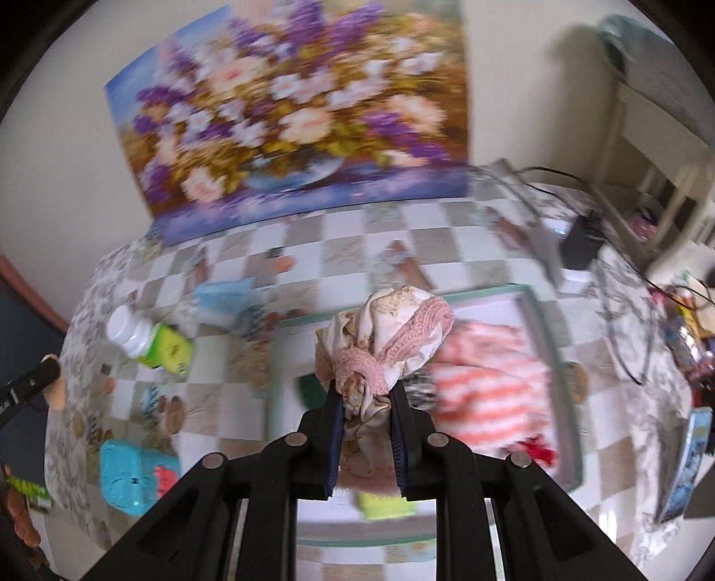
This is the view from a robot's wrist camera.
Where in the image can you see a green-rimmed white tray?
[534, 313]

